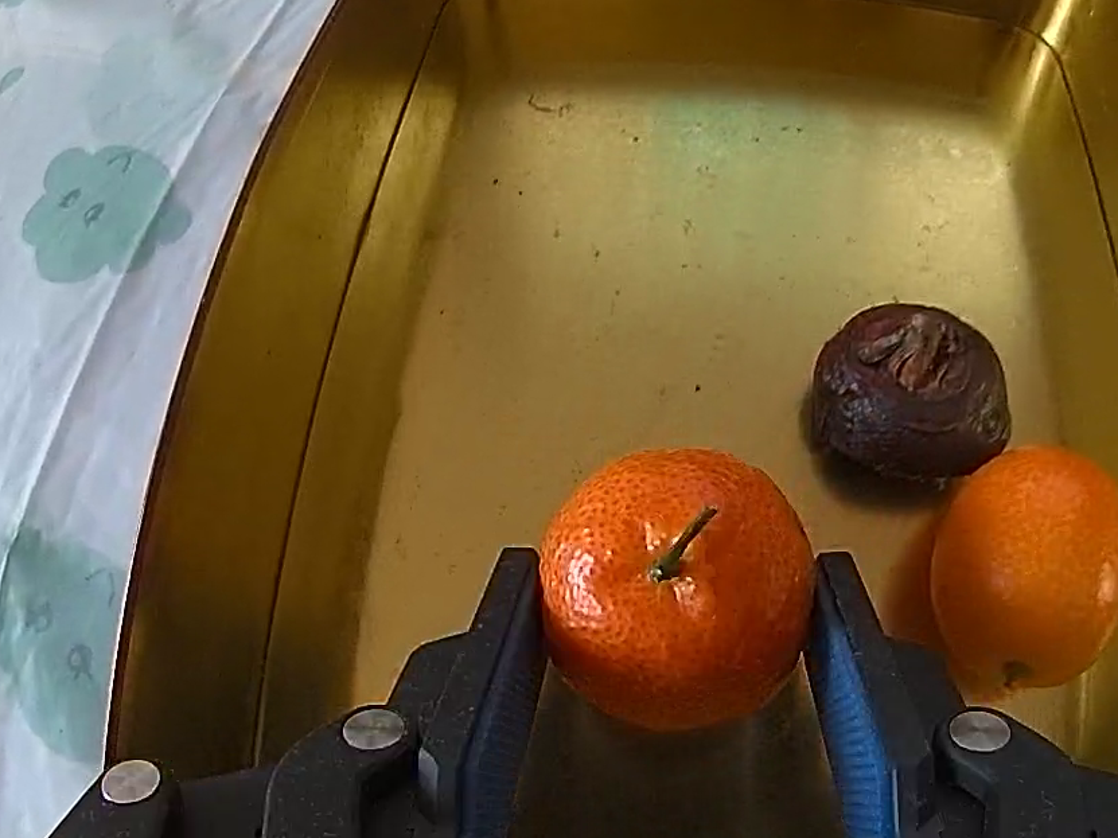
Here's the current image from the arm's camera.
- Which is the more distant of the stemmed tangerine and the dark wrinkled fruit?
- The dark wrinkled fruit.
- How about the stemmed tangerine, does it exceed 7cm across?
- No.
- What's the distance from my viewpoint to the gold tin (cm)?
- Roughly 11.7cm.
- would the dark wrinkled fruit be more than 8cm across
- No.
